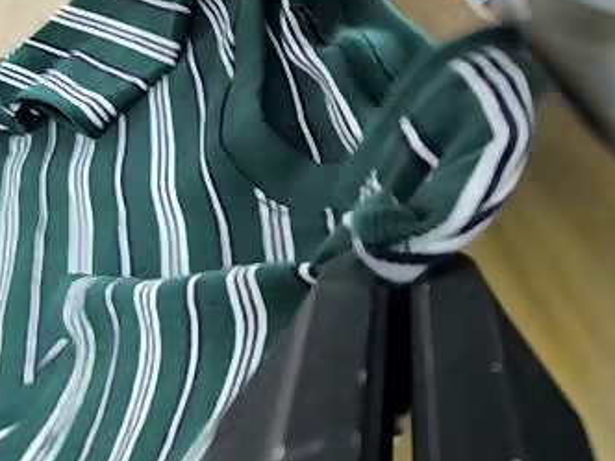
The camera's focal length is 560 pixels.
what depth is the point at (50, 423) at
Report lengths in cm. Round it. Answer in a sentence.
From the viewpoint of this photo, the point at (50, 423) is 18cm away.
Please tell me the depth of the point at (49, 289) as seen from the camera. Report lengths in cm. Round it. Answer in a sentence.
Seen from the camera, the point at (49, 289) lies at a depth of 23cm.
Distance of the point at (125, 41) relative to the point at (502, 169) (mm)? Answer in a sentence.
Between the point at (502, 169) and the point at (125, 41), the distance is 230mm.
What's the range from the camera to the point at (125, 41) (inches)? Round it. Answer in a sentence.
The point at (125, 41) is at a depth of 10in.
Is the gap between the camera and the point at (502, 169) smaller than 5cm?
No
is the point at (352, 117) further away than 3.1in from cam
Yes
